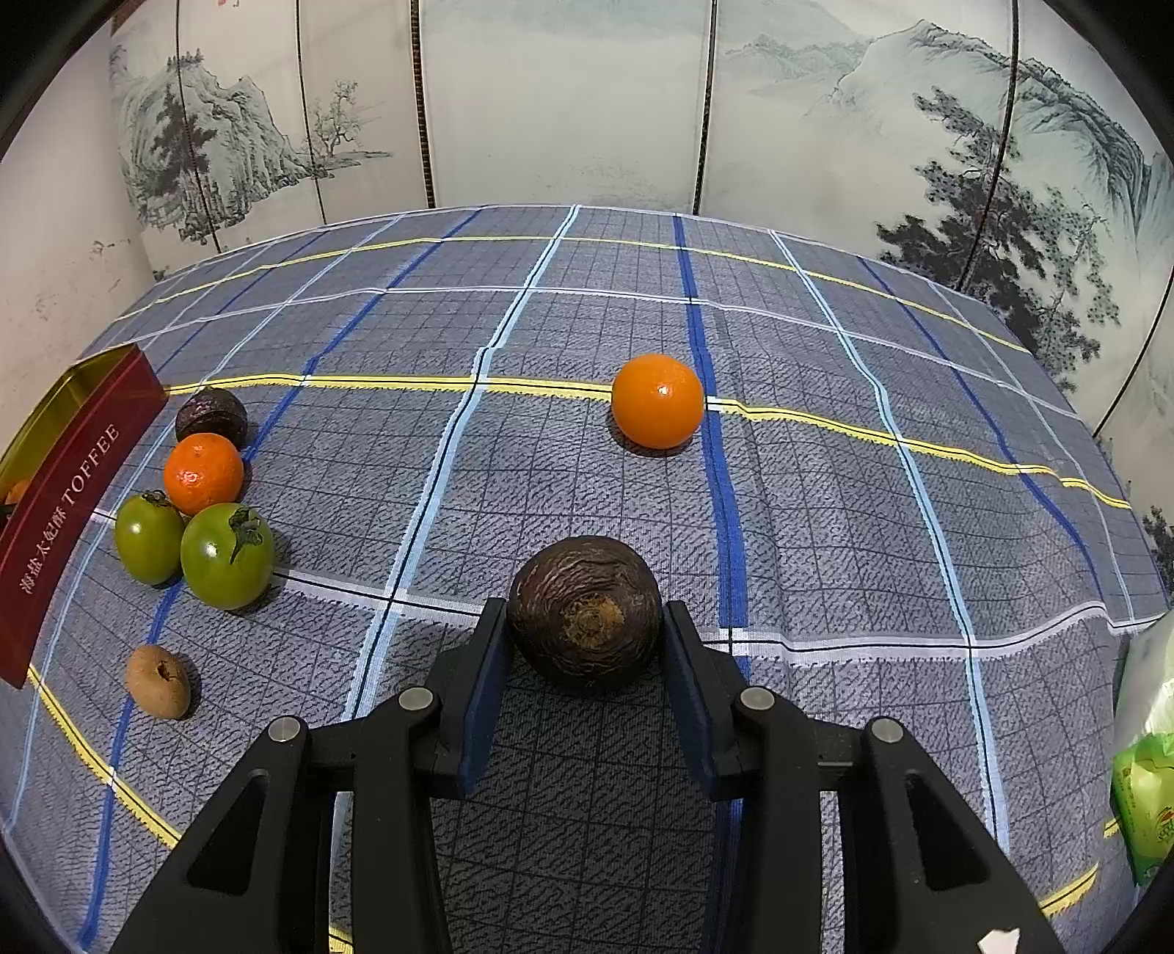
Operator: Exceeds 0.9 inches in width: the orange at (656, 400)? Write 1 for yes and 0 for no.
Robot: 1
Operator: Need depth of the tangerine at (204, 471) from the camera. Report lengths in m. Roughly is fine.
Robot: Roughly 0.13 meters.
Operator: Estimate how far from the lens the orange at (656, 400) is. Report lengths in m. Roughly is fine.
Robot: Roughly 0.15 meters.
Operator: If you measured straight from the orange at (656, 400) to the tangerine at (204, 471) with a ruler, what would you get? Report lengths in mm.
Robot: Roughly 179 millimeters in a straight line.
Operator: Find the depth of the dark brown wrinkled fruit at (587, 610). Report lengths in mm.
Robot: Roughly 104 millimeters from the viewpoint.
